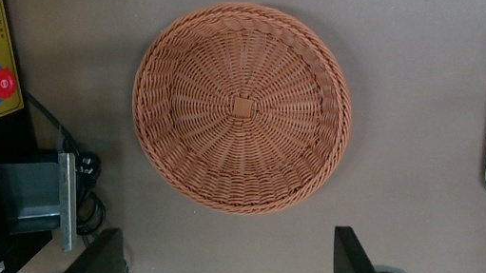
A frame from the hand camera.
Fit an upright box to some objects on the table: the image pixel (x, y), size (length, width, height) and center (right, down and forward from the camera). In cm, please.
1. round wicker basket: [242, 108]; [28.4, 28.1, 5.8]; [0.0, -3.6, 51.5] cm

